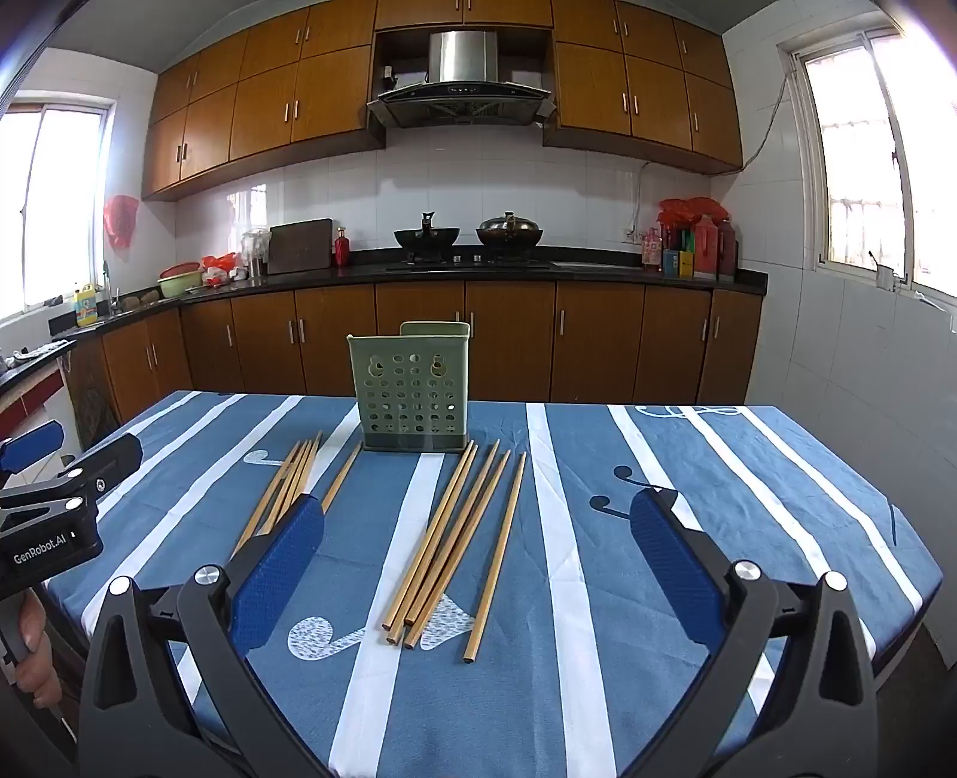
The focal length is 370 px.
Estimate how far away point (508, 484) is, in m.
0.382
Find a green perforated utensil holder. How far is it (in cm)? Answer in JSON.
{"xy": [410, 376], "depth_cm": 40.4}
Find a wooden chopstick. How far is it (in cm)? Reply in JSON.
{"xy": [516, 482], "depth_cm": 38.0}
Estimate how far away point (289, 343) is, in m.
1.556
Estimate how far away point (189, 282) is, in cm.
169.7
